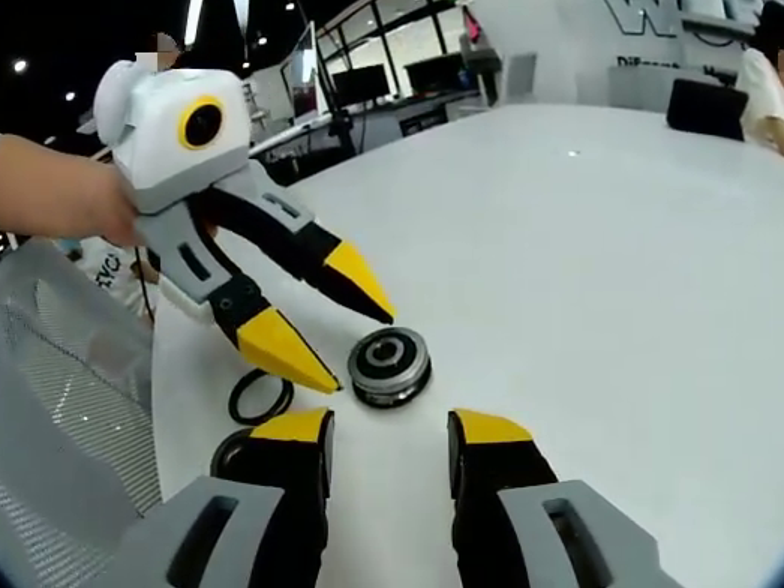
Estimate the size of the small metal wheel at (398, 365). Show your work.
Physical span ≈ 3.9 cm
Edge pixels: (351, 377), (429, 359)
Apparent span = √((429 - 351)² + (377 - 359)²) = 80 px
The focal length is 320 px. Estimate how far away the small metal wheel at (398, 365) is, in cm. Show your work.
Depth = focal length × physical span / apparent span = 320 × 3.9 / 80 = 15.6 cm
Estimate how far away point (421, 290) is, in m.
0.227
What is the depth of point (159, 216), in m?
0.132
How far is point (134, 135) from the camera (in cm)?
9.9
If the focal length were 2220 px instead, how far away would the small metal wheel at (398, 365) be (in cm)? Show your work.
Depth = focal length × physical span / apparent span = 2220 × 3.9 / 80 = 108.2 cm
